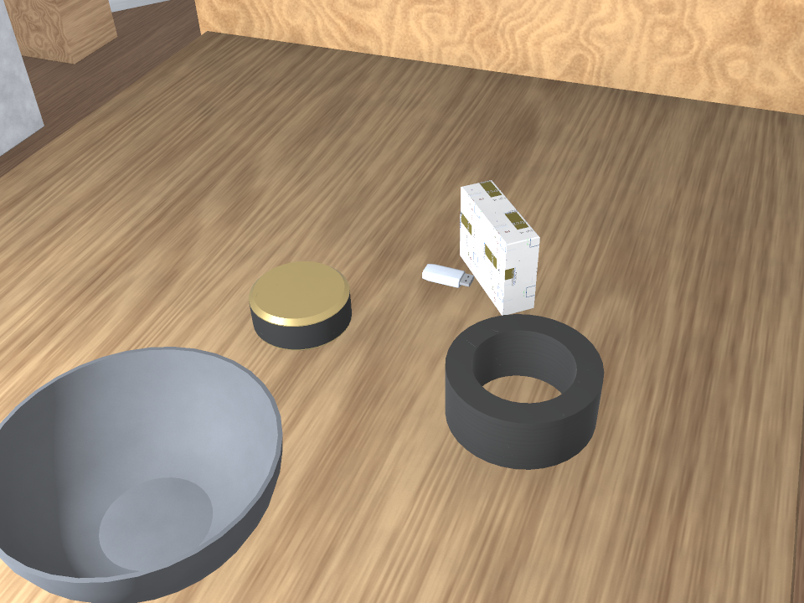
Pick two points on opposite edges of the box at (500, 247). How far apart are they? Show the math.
Real span ≈ 11.5 cm
Endpoints: (460, 190), (535, 296)
Span in pixels = √((535 − 460)² + (296 − 190)²) = 130 px
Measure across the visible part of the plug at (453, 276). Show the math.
Real span ≈ 4.5 cm
Endpoints: (423, 270), (472, 281)
Span in pixels = √((472 − 423)² + (281 − 270)²) = 50 px
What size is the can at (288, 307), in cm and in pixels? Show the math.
Real span ≈ 8.2 cm
Endpoints: (251, 313), (350, 298)
Span in pixels = √((350 − 251)² + (313 − 298)²) = 100 px
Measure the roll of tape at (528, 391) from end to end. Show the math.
Real span ≈ 10.9 cm
Endpoints: (445, 391), (600, 391)
Span in pixels = 600 − 445 = 155 px
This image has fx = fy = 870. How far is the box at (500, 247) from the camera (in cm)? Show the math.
Depth = focal length × real span ÷ span in pixels = 870 × 11.5 ÷ 130 = 77.0 cm
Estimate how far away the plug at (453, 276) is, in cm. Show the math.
Depth = focal length × real span ÷ span in pixels = 870 × 4.5 ÷ 50 = 78.3 cm
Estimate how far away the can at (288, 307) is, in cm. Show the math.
Depth = focal length × real span ÷ span in pixels = 870 × 8.2 ÷ 100 = 71.3 cm
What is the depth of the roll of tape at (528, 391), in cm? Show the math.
Depth = focal length × real span ÷ span in pixels = 870 × 10.9 ÷ 155 = 61.2 cm
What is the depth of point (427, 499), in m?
0.60
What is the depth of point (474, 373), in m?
0.66
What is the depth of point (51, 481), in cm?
58.5
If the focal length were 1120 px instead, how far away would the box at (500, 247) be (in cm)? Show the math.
Depth = focal length × real span ÷ span in pixels = 1120 × 11.5 ÷ 130 = 99.1 cm
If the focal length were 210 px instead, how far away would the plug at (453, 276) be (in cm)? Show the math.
Depth = focal length × real span ÷ span in pixels = 210 × 4.5 ÷ 50 = 18.9 cm
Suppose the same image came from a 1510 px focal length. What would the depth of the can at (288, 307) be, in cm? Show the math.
Depth = focal length × real span ÷ span in pixels = 1510 × 8.2 ÷ 100 = 123.8 cm
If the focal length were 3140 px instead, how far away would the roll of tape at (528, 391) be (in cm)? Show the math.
Depth = focal length × real span ÷ span in pixels = 3140 × 10.9 ÷ 155 = 220.8 cm
